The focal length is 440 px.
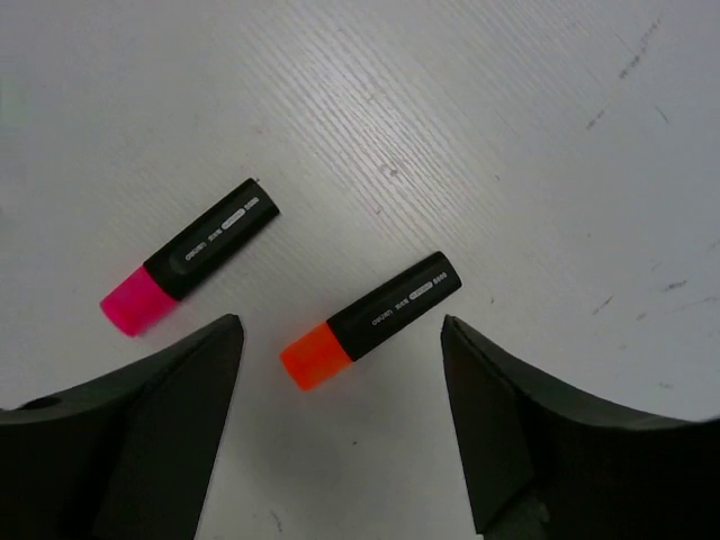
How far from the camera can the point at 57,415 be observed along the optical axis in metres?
0.065

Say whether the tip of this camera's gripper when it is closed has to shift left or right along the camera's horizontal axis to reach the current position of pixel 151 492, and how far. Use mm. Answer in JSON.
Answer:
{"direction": "left", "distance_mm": 36}

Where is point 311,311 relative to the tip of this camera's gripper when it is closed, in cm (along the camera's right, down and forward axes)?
(-2.1, 0.3, 9.8)

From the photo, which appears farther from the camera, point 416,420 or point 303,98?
point 416,420

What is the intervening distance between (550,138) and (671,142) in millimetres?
70

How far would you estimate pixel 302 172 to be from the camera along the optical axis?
239 millimetres

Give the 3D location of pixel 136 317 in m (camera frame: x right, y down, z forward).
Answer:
(-0.116, 0.021, 0.228)

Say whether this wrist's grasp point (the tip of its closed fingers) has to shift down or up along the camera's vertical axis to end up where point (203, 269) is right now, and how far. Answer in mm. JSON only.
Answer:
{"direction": "up", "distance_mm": 20}

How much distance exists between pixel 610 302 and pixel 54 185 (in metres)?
0.317

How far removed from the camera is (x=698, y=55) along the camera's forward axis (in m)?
0.241

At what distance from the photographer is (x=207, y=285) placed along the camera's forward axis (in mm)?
243

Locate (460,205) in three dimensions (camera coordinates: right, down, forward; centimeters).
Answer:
(5.6, -4.0, 24.5)

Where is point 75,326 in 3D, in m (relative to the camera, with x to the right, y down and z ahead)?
(-0.159, 0.028, 0.243)

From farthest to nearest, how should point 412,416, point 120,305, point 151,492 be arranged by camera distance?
1. point 412,416
2. point 120,305
3. point 151,492

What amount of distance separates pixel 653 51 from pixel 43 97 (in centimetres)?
32.9

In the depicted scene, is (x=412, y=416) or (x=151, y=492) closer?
(x=151, y=492)

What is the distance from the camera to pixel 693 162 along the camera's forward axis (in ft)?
0.814

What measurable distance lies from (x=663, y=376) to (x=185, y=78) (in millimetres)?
322

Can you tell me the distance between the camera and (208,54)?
229 mm

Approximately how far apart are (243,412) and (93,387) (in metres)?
0.178

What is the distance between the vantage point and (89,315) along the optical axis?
243 mm

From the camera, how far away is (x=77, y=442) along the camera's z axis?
0.064m

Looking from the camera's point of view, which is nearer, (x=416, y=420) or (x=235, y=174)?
(x=235, y=174)

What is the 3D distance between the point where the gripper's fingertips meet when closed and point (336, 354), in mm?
90

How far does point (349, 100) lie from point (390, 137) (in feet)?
0.097

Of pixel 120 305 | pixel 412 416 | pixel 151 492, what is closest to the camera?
pixel 151 492

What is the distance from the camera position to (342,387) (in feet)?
0.833
